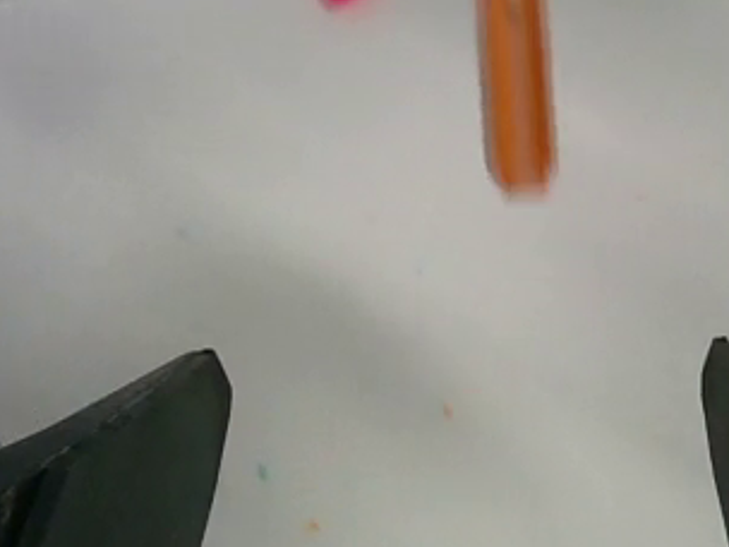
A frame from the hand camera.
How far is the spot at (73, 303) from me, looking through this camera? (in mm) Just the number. 497
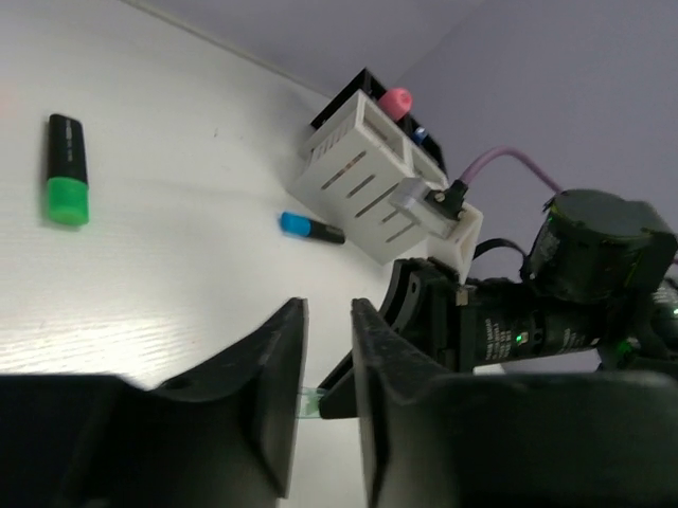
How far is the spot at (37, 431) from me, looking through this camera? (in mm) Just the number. 32
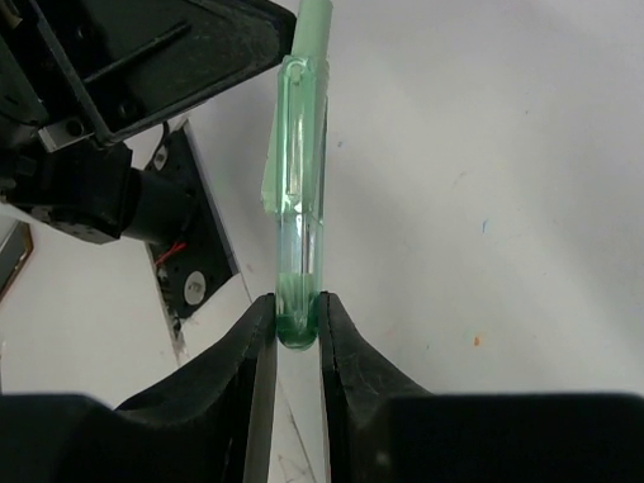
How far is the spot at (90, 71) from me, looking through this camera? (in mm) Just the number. 180
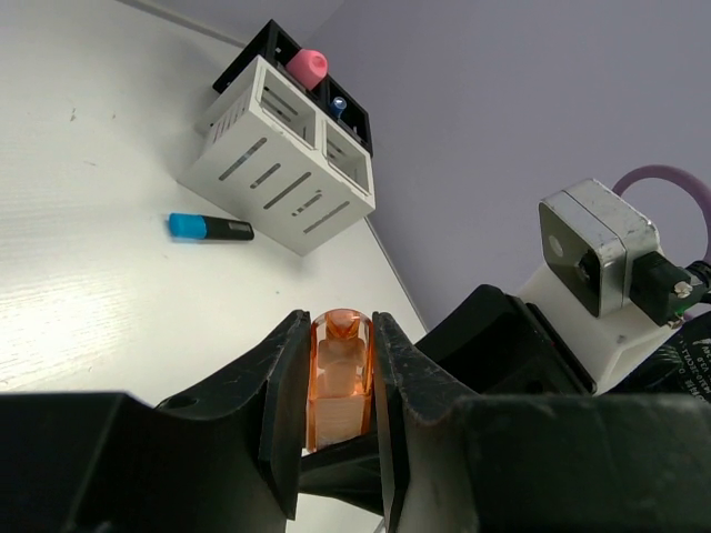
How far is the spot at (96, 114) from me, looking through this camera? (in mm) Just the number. 428
